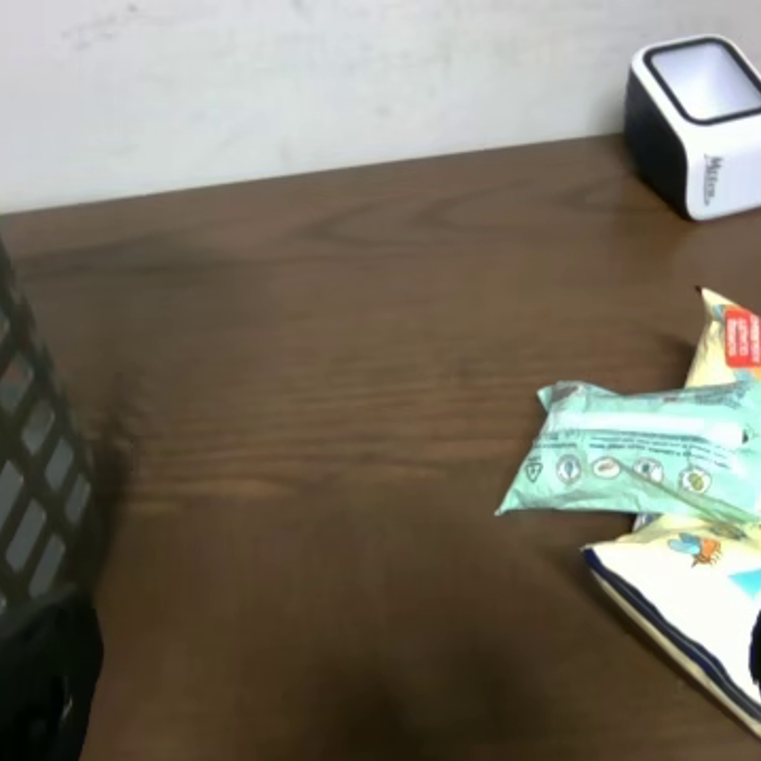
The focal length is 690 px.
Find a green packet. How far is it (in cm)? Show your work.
Location: (677, 453)
Endpoints: (644, 395), (649, 513)
Apparent size = sqrt((649 - 644)^2 + (513 - 395)^2) = 118 px
Real size: about 5.2 cm
Depth = focal length * real size / apparent size = 690 * 5.2 / 118 = 30.4 cm
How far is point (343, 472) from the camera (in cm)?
35.6
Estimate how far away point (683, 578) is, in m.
0.23
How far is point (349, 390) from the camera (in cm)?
39.9
